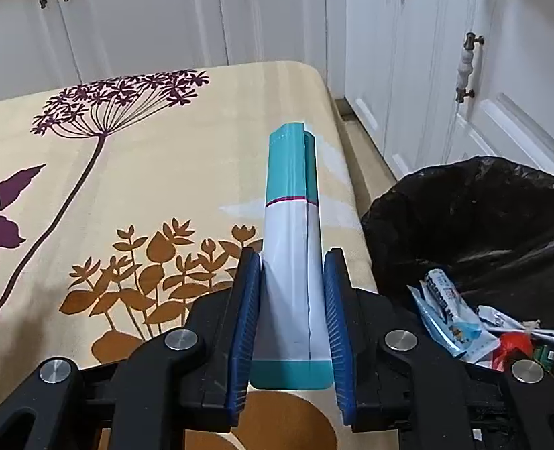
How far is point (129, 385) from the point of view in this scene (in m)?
0.068

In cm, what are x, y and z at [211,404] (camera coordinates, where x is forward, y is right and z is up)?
(7.0, -1.2, -3.3)

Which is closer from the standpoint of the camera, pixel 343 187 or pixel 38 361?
pixel 38 361

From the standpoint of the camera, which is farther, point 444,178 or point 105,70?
point 105,70

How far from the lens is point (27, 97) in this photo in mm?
369

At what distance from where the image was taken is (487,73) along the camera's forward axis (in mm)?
523

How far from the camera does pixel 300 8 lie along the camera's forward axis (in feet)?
3.362

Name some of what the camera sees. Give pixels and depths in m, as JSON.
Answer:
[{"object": "black bag", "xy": [527, 224], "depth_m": 0.357}]

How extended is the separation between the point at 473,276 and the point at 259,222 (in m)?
0.267

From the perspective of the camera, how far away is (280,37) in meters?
1.082

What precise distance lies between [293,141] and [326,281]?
0.053 metres

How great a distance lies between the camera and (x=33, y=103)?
0.358 m

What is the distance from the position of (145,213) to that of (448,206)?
27.2 centimetres

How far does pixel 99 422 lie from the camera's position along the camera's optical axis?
0.070 m

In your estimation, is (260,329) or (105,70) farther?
(105,70)

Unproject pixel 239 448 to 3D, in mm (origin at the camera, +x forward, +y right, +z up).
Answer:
(149, -16, -91)

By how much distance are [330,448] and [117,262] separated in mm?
146

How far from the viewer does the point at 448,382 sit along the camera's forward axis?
0.224ft
